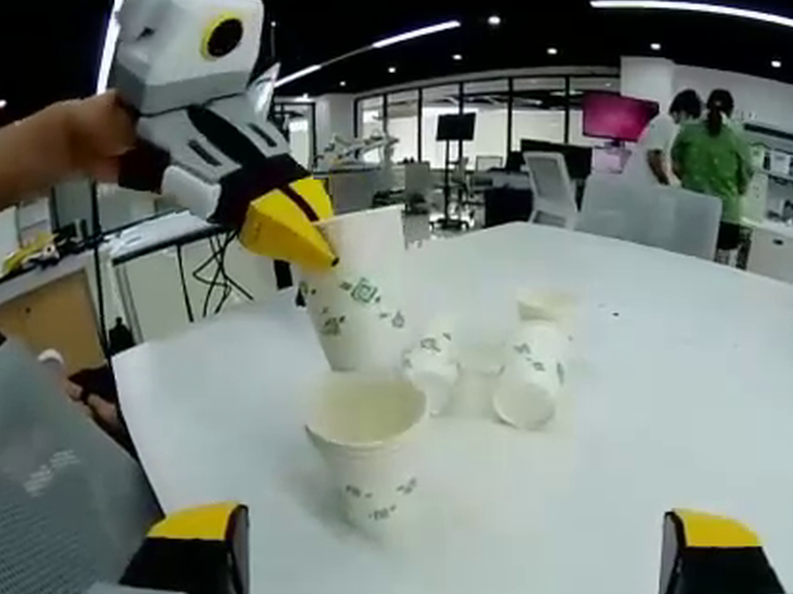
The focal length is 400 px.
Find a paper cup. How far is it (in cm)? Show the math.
Pixel: (534, 373)
Opposite edges: (504, 365), (562, 383)
Size in pixels = √((562 − 504)² + (383 − 365)²) = 61 px
Real size ≈ 5.4 cm
Depth = focal length × real size ÷ size in pixels = 400 × 5.4 ÷ 61 = 35.4 cm
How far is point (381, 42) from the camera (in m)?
4.175
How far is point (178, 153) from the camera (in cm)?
15.0
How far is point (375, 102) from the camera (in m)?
5.445
